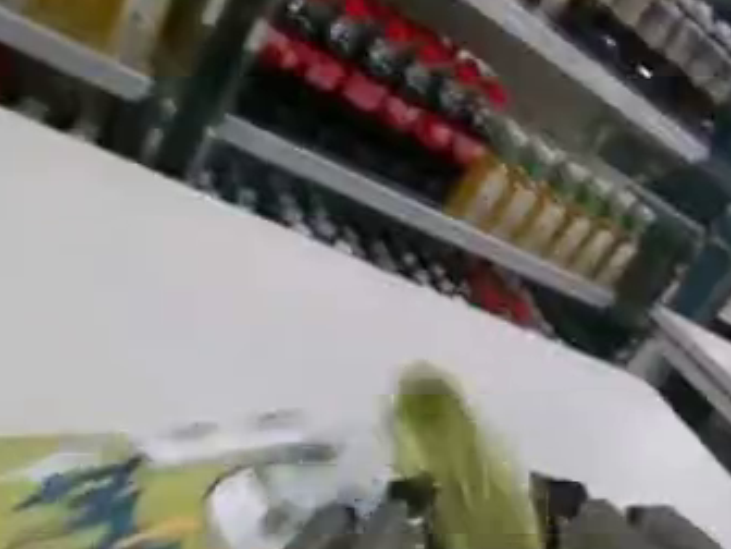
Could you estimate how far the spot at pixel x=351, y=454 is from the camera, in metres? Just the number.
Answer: 0.396
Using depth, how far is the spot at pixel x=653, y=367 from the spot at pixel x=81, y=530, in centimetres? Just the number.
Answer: 125.1
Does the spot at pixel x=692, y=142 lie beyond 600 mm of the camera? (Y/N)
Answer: Y
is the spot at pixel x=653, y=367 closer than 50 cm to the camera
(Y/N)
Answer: N
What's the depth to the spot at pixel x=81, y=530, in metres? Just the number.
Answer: 0.266
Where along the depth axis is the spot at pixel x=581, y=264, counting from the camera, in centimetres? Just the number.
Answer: 142.5
